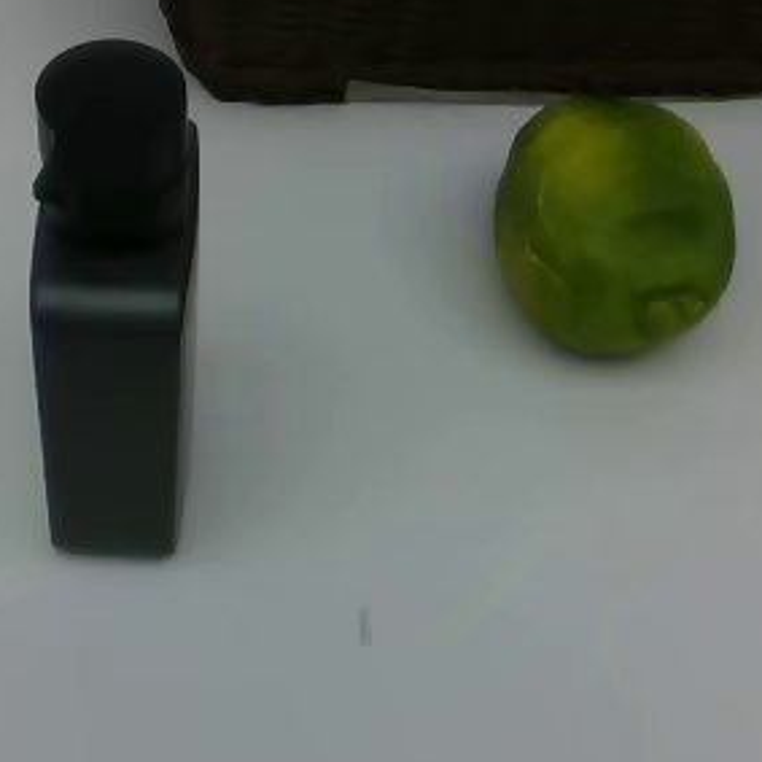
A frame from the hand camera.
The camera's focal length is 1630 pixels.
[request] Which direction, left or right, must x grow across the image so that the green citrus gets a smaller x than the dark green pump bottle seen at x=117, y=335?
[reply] left
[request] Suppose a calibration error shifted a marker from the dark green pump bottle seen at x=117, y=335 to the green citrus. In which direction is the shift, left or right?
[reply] right
